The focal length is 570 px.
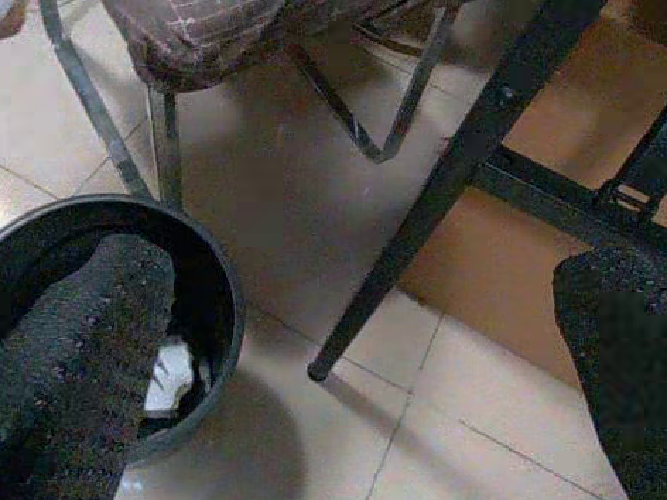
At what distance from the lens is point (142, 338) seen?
88mm

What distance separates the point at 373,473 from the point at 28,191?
23.69 inches

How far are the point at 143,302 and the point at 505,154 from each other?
310 millimetres

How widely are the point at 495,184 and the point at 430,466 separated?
1.621 ft

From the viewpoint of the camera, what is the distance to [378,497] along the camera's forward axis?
0.714 metres

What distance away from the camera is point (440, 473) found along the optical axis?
2.422ft

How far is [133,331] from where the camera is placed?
0.084 metres

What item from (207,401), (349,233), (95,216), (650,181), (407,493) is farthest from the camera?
(349,233)

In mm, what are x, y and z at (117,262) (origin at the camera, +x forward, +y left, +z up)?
(85, 32, -2)

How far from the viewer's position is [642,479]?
0.081 meters

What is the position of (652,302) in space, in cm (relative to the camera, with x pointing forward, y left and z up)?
(7.7, -4.2, -0.7)

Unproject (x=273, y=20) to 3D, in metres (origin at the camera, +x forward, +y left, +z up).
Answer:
(0.482, 0.052, 0.198)

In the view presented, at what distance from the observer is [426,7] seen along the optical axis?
0.593m

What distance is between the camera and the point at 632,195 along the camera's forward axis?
346mm

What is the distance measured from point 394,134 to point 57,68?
1.768 ft

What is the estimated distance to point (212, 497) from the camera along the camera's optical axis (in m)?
0.681

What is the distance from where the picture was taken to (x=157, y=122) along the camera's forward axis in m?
0.532

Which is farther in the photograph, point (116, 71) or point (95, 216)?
point (116, 71)

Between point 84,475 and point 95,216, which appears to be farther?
point 95,216

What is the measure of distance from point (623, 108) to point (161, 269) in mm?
430

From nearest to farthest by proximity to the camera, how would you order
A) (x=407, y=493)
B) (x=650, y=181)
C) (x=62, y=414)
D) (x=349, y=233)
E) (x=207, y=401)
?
1. (x=62, y=414)
2. (x=650, y=181)
3. (x=207, y=401)
4. (x=407, y=493)
5. (x=349, y=233)

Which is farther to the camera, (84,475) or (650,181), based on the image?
(650,181)

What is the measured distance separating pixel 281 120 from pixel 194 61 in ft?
1.534
